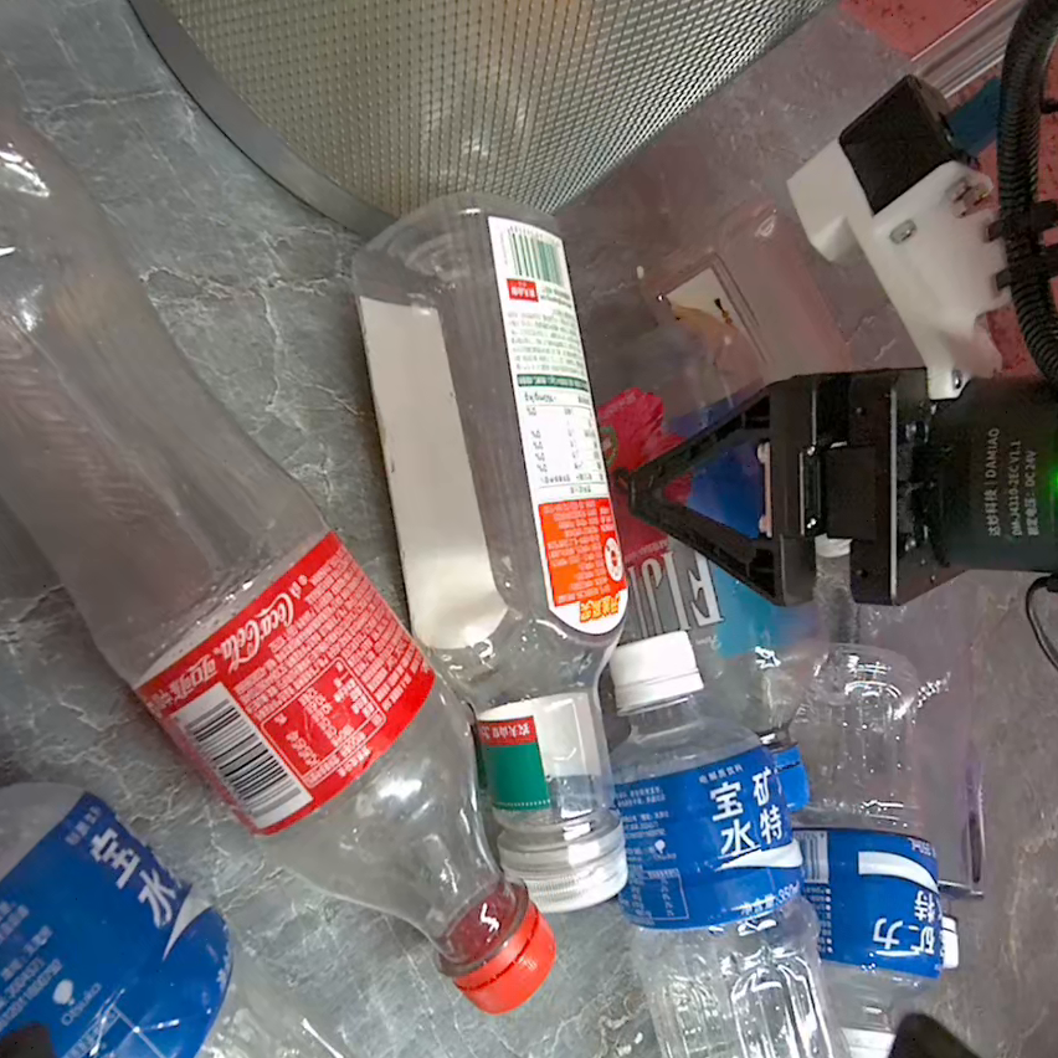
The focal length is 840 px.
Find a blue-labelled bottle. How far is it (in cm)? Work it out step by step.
Location: (715, 903)
Endpoints: (632, 923), (800, 882)
Apparent size = √((800 - 632)² + (923 - 882)²) = 173 px
True size ≈ 5.6 cm
Distance from the camera = focal length × true size / apparent size = 840 × 5.6 / 173 = 27.2 cm
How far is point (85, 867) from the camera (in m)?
0.157
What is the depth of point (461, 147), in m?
0.272
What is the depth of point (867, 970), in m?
0.318
